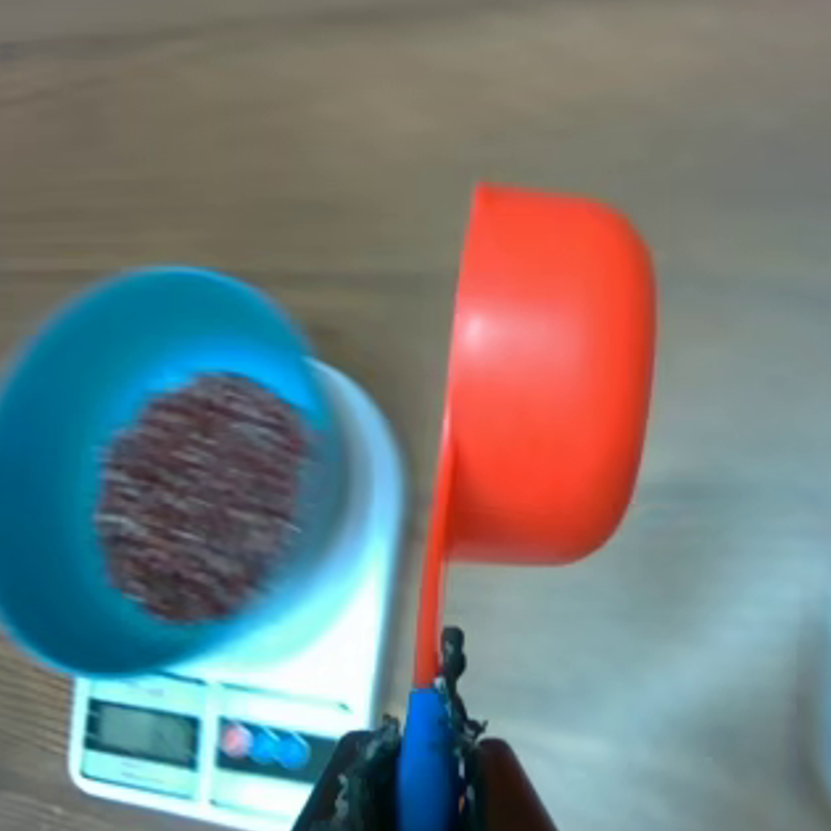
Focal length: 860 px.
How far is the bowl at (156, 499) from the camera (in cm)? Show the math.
Real span ≈ 16.0 cm
Edge pixels: (79, 297), (210, 645)
Apparent span = √((210 − 79)² + (645 − 297)²) = 372 px
Depth = focal length × real span / apparent span = 860 × 16.0 / 372 = 37.0 cm
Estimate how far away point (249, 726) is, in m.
0.387
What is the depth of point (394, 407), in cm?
42.4
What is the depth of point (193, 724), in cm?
39.6
